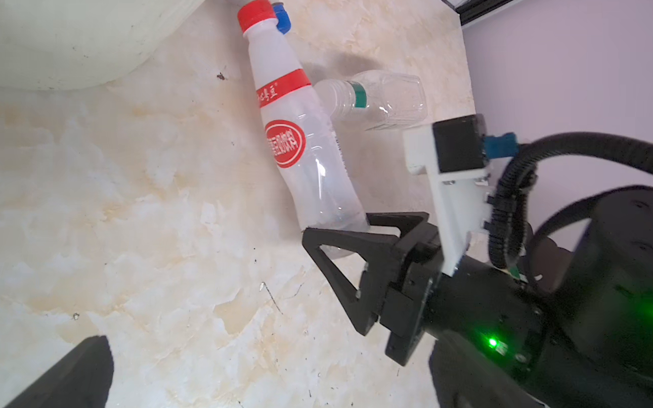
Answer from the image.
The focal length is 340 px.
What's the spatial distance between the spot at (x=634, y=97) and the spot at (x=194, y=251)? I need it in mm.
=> 721
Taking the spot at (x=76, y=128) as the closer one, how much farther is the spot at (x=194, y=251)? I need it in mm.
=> 57
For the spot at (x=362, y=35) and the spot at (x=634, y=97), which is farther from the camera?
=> spot at (x=634, y=97)
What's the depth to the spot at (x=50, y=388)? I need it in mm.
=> 67
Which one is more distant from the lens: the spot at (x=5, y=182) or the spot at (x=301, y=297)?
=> spot at (x=301, y=297)
